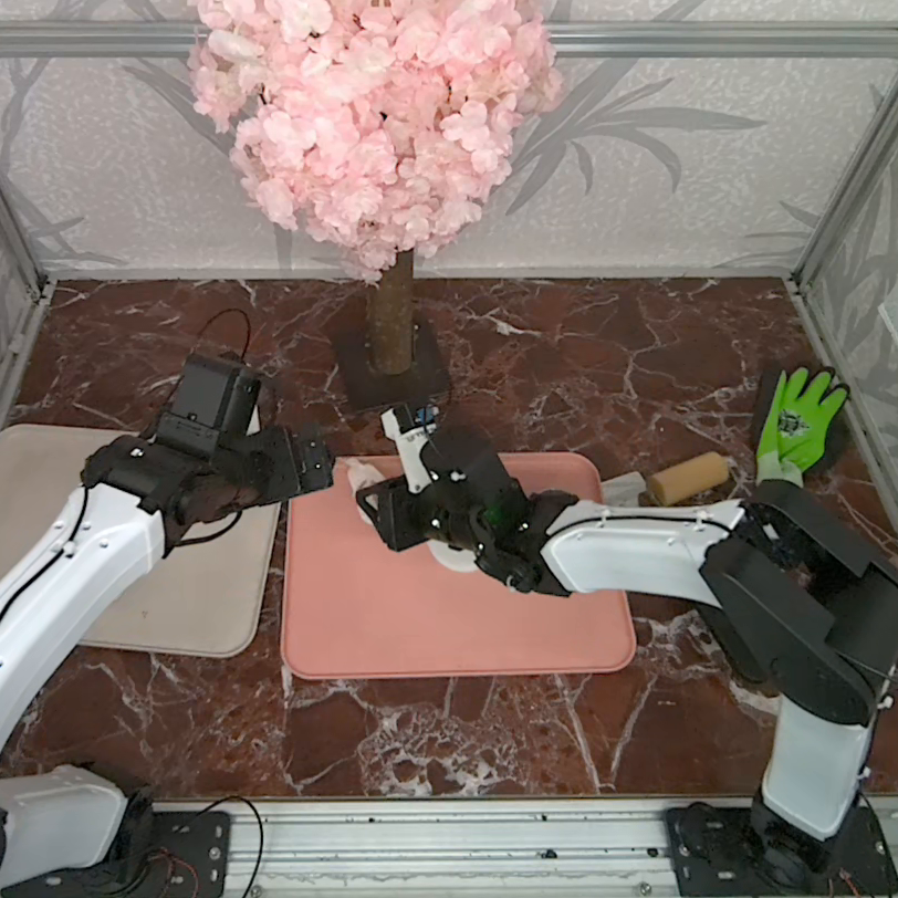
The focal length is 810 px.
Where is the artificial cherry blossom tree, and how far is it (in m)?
(378, 134), 0.679 m
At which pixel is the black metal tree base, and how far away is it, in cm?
(424, 378), 111.0 cm
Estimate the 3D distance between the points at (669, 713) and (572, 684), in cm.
10.0
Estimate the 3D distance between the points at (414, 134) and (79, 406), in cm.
61.0
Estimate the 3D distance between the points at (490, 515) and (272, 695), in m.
0.325
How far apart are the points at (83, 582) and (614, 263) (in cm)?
97.9
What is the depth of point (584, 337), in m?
1.160
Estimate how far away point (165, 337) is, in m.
1.161
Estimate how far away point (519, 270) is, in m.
1.266
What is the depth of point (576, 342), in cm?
115.8
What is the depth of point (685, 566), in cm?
54.7
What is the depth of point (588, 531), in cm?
64.2
